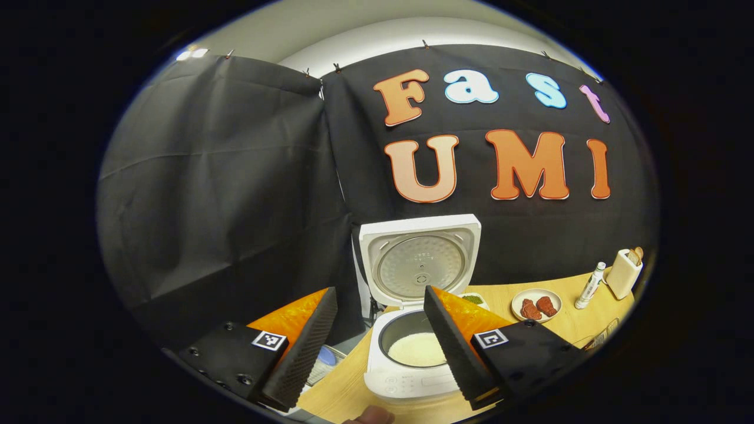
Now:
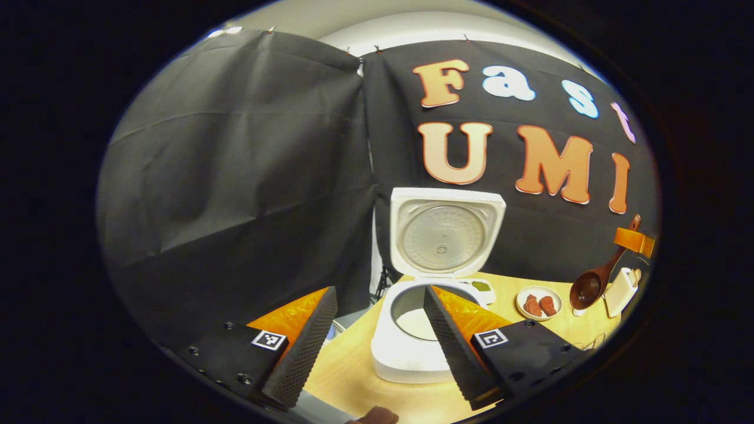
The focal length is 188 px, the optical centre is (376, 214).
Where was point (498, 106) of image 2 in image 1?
[462, 114]
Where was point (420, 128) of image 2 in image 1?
[387, 149]
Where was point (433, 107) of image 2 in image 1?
[396, 125]
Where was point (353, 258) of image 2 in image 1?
[339, 288]
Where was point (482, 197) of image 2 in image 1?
[454, 221]
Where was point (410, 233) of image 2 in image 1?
[386, 268]
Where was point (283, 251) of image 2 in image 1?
[266, 292]
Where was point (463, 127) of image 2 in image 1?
[429, 142]
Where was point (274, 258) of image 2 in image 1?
[258, 300]
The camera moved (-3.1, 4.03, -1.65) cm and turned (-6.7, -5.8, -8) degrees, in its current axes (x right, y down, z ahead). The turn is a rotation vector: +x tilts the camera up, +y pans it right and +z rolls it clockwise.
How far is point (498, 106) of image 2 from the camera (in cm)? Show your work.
Same point in image 1: (462, 114)
Lens distortion: too large to triangulate
Depth ≈ 51.2 cm
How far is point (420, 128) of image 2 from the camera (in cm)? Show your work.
Same point in image 1: (387, 149)
Lens distortion: too large to triangulate
Depth ≈ 80.5 cm
